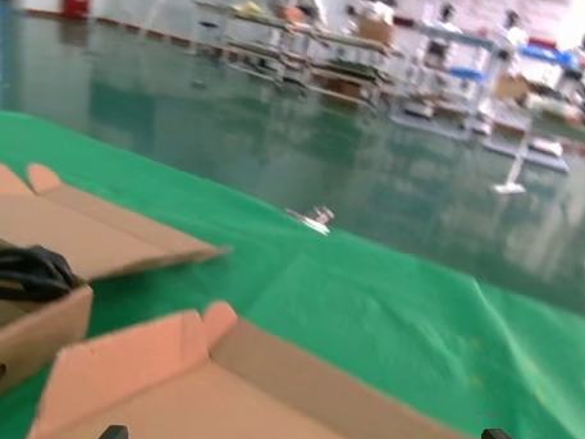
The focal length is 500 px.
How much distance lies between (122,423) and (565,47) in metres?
5.412

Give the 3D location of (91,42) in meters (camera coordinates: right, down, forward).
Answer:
(-2.257, -1.981, 5.644)

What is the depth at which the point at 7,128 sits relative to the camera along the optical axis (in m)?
0.817

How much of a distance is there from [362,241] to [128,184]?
1.119 feet

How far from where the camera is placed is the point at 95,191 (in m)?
0.671

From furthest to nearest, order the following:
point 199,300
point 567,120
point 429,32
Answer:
point 429,32
point 567,120
point 199,300

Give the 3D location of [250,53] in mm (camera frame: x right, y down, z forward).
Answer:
(-489, -1914, 5833)

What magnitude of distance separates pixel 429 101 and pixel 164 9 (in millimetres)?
3432

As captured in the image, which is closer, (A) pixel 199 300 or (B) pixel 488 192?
(A) pixel 199 300

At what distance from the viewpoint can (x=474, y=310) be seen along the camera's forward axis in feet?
1.899

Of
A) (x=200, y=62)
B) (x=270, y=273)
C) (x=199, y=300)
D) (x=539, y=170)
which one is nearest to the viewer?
(x=199, y=300)

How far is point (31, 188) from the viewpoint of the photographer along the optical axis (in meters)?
0.632

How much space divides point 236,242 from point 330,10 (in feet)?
17.962

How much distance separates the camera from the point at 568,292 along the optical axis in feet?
8.081

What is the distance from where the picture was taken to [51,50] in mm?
5059

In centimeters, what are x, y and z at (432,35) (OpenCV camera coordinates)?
(140.9, -186.1, 511.9)

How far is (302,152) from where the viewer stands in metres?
3.722

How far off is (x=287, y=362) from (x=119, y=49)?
587.6 centimetres

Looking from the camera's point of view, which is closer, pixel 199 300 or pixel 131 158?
pixel 199 300

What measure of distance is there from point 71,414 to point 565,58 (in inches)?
199.82

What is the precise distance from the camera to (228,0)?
599.2 cm

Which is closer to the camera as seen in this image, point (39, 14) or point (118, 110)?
point (118, 110)

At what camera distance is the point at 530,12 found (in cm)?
479.2
